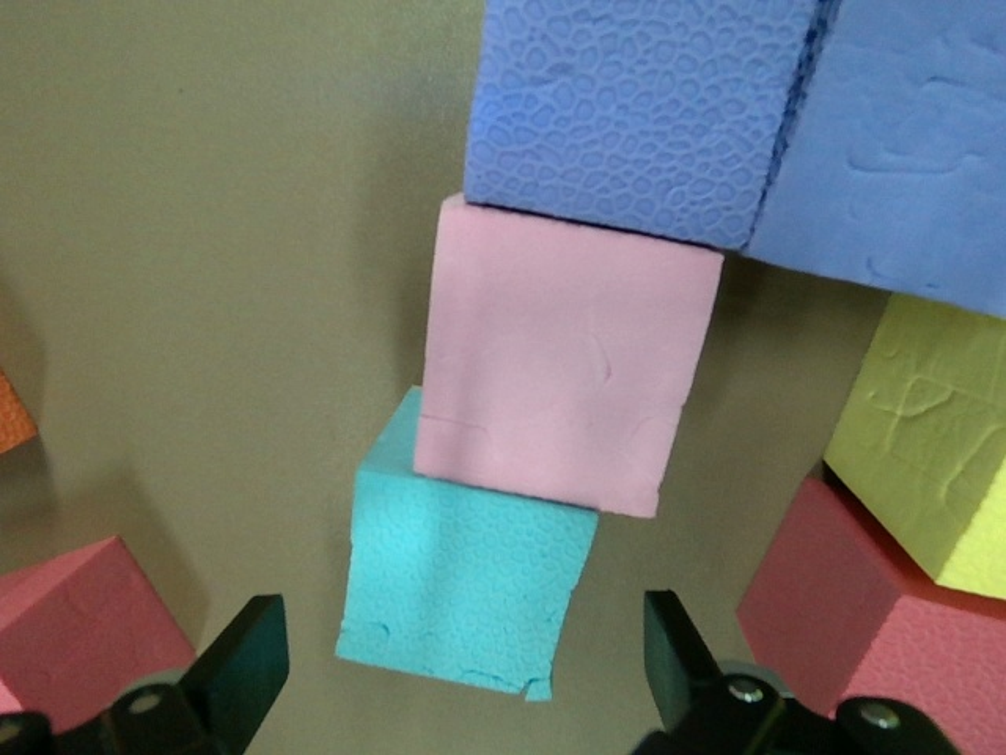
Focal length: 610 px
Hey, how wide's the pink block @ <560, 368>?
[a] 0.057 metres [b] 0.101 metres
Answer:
a
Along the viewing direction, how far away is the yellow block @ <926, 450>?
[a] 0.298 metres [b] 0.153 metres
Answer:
b
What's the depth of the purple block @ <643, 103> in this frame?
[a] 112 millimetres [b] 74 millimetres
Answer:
a
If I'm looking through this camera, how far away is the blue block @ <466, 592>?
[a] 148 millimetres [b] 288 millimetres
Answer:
a
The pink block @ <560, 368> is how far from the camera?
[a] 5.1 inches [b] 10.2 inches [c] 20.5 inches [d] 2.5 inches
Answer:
a
